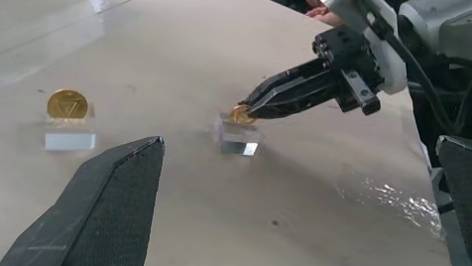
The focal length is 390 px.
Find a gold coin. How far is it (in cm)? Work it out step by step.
Pixel: (65, 105)
Edges: (67, 89), (67, 118)
Size in pixels = 118 - 89 = 29 px
Physical size ≈ 1.8 cm
Distance from the camera = focal length · physical size / size in pixels = 390 · 1.8 / 29 = 24.2 cm
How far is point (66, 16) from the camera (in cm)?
39.3
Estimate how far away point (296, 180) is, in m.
0.29
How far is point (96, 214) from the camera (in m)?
0.07
